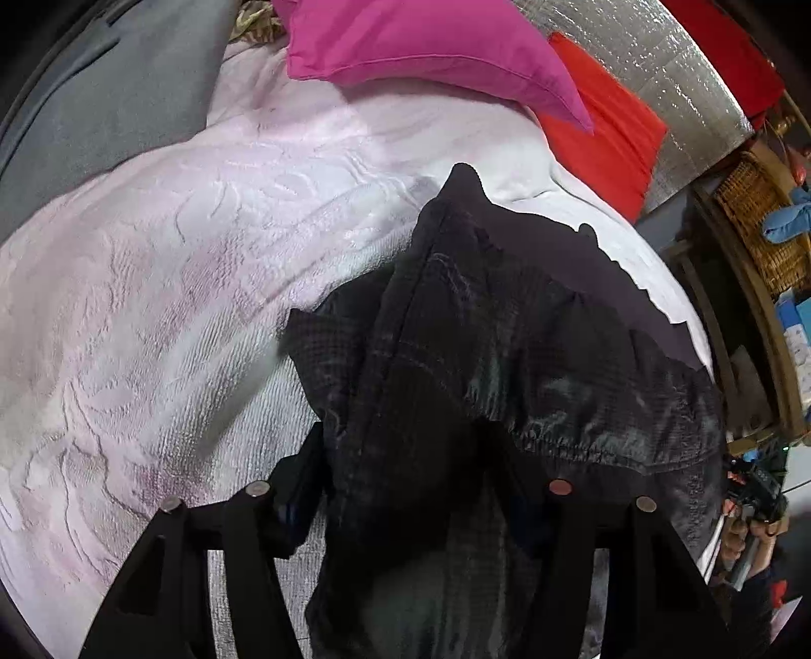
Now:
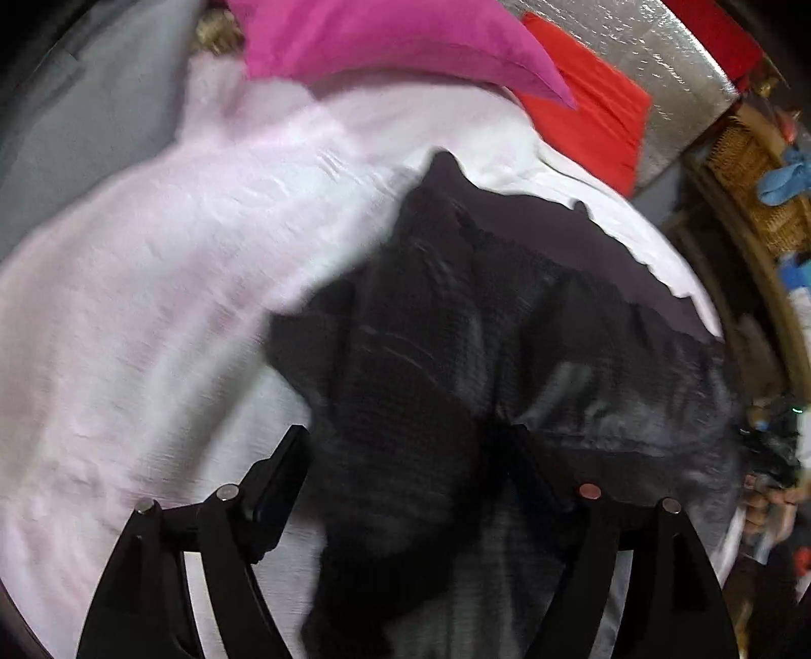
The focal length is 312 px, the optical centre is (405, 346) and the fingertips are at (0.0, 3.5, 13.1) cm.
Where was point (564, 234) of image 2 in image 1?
[569, 255]
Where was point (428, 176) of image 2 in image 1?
[448, 188]
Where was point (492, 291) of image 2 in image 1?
[504, 306]
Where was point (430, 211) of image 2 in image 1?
[450, 224]
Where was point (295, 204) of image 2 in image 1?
[320, 201]
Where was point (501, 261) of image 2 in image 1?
[513, 278]
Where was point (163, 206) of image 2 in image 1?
[189, 188]
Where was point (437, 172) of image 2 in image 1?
[458, 186]
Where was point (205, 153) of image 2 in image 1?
[233, 141]
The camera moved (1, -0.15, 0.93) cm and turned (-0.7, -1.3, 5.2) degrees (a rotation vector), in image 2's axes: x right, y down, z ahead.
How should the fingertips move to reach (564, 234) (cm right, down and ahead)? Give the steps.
Same point in image 1: (569, 255)
Lens distortion: too large to triangulate
Depth by eye ~ 21.3 cm
Right of the camera ~ 12.6 cm
Down from the camera ~ -8.9 cm
From the fingertips = (right, down, depth) - fingertips = (12.6, -8.9, 21.3) - (0.0, 3.5, 13.1) = (12.6, -12.4, 8.2) cm
Between the fingers? no
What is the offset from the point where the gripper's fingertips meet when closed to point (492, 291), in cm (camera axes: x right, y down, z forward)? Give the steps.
Same point in image 1: (504, 306)
Lens distortion: small
Corrected for the turn = (504, 306) rotated by (0.7, 1.3, -5.2) degrees = (508, 293)
Disparity in x = 508 - 492 = 16 px
Pixels from centre = 508 - 405 = 103 px
Depth = (focal length * move right - pixels from centre * move ahead) / disparity = (312 * 1 - 103 * 0.93) / 16 = (312 - 95.79) / 16 = 216.21 / 16 = 13.5 cm
Right of the camera ~ 3.9 cm
Down from the camera ~ -2.5 cm
From the fingertips = (right, down, depth) - fingertips = (3.9, -2.5, 13.5) - (0.0, 3.5, 13.1) = (3.9, -6.0, 0.4) cm
Between the fingers? no
